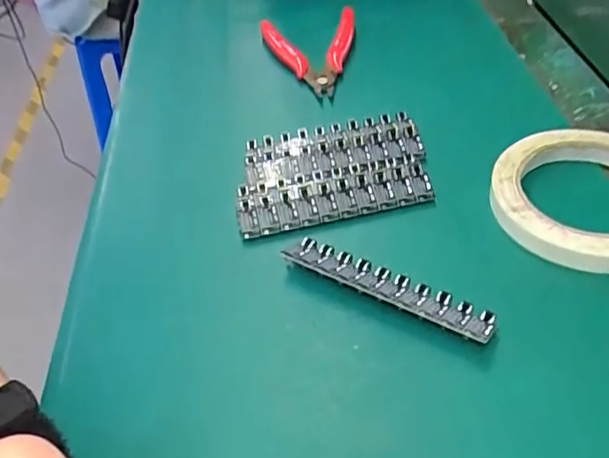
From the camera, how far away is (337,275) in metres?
0.29

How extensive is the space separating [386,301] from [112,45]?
109.4 cm

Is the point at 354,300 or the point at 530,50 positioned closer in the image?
the point at 354,300

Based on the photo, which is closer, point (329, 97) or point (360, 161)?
point (360, 161)

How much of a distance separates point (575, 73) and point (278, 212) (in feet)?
0.84

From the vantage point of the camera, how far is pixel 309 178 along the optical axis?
35.1cm

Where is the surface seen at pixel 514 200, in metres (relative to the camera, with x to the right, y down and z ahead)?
(0.111, -0.015, 0.312)

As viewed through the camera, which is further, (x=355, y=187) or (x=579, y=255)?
(x=355, y=187)

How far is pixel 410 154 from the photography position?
359mm

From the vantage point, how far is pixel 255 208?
0.33 metres

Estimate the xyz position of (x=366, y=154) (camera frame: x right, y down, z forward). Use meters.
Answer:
(0.038, -0.045, 0.360)

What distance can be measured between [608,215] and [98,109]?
4.112 ft

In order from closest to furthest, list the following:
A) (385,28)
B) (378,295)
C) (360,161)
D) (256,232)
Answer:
1. (378,295)
2. (256,232)
3. (360,161)
4. (385,28)

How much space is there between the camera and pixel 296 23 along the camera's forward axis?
22.51 inches

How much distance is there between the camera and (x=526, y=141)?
34.8cm

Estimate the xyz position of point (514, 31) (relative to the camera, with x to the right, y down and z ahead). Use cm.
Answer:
(17.4, -16.3, 49.0)

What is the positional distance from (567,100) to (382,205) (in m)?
0.17

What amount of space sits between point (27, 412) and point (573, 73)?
409 mm

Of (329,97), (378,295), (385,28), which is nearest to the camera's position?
(378,295)

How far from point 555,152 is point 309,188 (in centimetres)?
14.7

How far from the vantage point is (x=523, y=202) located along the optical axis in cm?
31.1

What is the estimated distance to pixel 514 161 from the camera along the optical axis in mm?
336

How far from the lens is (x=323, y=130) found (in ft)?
1.24
